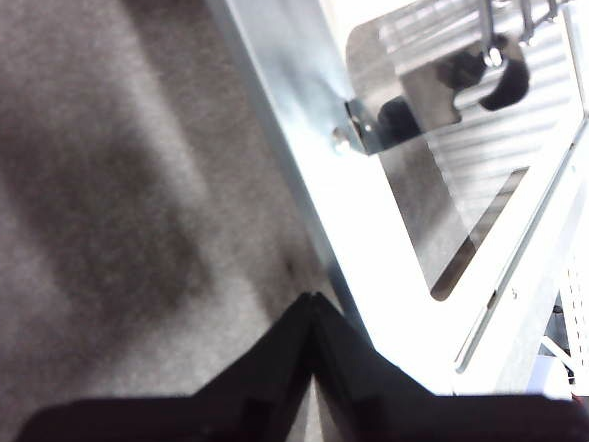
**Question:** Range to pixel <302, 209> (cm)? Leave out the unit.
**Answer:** 9.7

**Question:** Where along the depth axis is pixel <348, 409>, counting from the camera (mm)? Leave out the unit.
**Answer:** 75

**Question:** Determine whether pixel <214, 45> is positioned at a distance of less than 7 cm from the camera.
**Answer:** no

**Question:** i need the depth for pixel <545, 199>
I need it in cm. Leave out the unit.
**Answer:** 22.4

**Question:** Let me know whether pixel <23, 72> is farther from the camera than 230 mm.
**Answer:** no

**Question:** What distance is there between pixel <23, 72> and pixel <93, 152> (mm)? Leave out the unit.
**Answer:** 22

